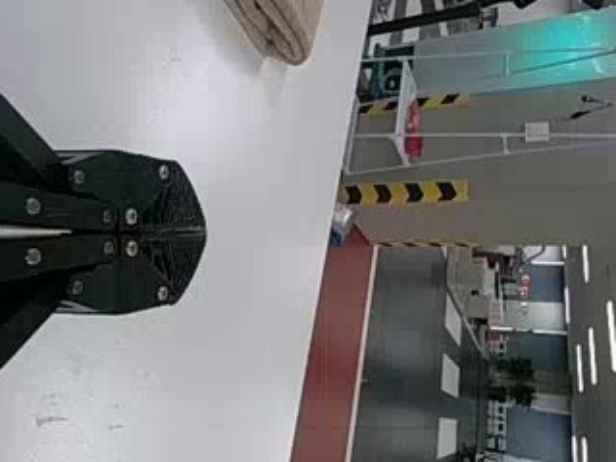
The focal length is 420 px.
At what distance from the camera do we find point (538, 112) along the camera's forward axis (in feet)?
7.323

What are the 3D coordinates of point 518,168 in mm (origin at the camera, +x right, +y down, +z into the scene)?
(1140, -338, 2159)

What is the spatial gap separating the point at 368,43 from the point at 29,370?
3.226 metres

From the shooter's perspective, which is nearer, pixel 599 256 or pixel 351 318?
pixel 351 318

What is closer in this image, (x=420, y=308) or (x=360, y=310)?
(x=360, y=310)

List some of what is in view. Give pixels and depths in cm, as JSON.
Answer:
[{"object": "towel", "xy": [282, 24], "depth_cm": 42.6}]

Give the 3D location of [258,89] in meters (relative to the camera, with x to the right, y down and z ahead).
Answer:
(-0.053, -0.155, 0.464)

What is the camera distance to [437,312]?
19.454 ft

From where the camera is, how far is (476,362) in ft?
32.792

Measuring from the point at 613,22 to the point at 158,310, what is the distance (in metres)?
3.148

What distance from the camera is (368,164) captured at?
2.568m

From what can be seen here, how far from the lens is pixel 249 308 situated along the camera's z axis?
442 millimetres

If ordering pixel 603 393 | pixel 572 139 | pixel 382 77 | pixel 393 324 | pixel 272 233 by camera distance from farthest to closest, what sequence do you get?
pixel 603 393 > pixel 393 324 > pixel 382 77 > pixel 572 139 > pixel 272 233

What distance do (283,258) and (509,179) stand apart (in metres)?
2.022

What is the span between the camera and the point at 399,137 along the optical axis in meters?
2.198

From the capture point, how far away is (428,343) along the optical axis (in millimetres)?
5336

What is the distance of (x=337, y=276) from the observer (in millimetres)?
2774

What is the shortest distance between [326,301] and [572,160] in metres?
1.589
